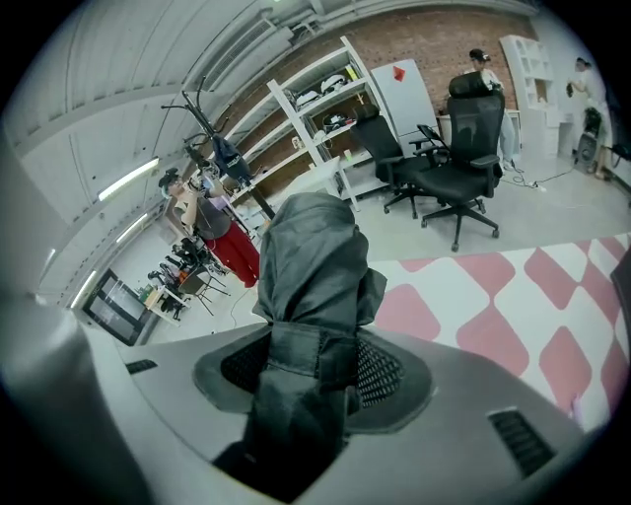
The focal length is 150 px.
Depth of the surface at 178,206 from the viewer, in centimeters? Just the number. 96
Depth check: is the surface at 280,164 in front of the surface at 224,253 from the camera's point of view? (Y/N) N
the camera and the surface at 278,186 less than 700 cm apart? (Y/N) Y
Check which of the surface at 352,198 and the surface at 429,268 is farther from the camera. surface at 352,198
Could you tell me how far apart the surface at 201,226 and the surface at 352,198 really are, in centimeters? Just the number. 173
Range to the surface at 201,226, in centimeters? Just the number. 108
